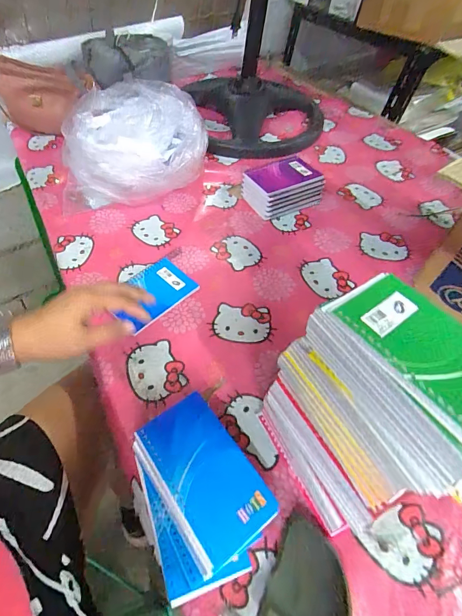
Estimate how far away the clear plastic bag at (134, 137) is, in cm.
73.3
